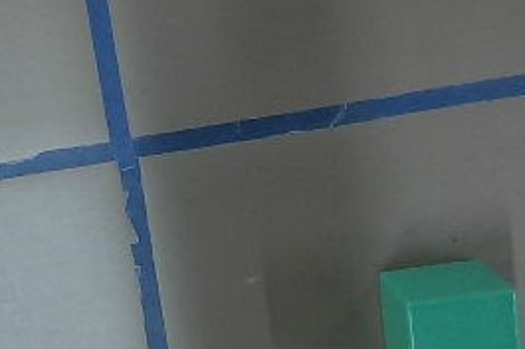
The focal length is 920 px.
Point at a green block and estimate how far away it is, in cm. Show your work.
Location: (448, 316)
Edges: (387, 340), (517, 324)
Span in the image = sqrt((517 - 387)^2 + (340 - 324)^2) = 131 px
Real span ≈ 5.9 cm
Distance = focal length * real span / span in the image = 920 * 5.9 / 131 = 41.4 cm
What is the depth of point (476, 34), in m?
0.428
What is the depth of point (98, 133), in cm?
43.6
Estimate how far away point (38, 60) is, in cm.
43.0
